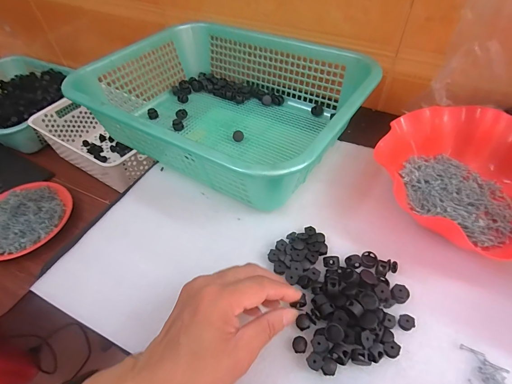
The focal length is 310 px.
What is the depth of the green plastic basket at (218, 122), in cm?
46.9
